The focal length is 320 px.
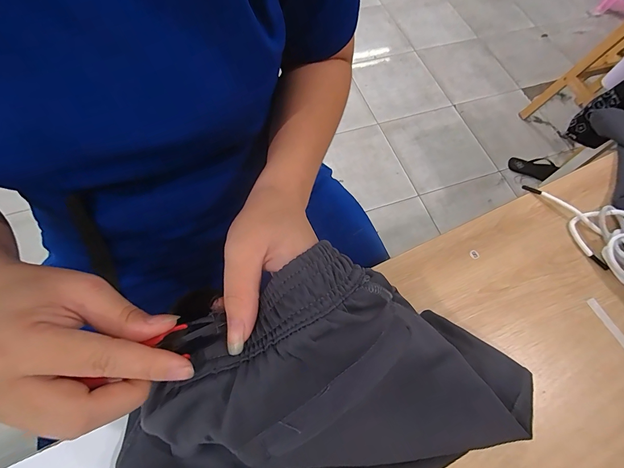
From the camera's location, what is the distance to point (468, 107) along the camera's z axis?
1506 mm

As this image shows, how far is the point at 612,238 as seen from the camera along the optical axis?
0.39 meters

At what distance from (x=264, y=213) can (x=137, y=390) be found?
0.12 metres

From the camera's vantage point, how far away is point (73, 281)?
0.600 feet

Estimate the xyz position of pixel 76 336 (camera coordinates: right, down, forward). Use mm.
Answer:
(-118, 52, 160)

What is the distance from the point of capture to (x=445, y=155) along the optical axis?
4.704 feet

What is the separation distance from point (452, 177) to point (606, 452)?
1.22 meters

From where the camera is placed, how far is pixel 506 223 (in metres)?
0.40

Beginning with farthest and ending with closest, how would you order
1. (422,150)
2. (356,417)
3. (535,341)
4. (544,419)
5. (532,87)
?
(532,87), (422,150), (535,341), (544,419), (356,417)

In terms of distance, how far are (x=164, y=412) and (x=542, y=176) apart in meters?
1.67

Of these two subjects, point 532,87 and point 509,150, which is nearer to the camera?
point 509,150

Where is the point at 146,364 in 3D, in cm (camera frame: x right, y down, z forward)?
(-8.7, 6.8, 16.6)

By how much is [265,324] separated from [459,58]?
1.99 meters

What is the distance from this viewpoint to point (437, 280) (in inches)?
14.48

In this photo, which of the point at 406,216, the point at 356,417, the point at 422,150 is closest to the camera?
the point at 356,417

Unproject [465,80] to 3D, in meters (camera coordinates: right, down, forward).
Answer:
(0.766, -0.766, 1.605)

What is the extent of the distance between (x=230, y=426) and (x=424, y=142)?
1.48 metres

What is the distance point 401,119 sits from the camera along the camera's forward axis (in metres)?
1.49

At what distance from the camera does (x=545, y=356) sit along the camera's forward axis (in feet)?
1.10

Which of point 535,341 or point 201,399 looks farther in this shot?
point 535,341

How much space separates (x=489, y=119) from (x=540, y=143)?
254 mm

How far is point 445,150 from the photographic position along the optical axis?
144.3 centimetres

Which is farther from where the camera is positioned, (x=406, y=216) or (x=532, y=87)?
(x=532, y=87)
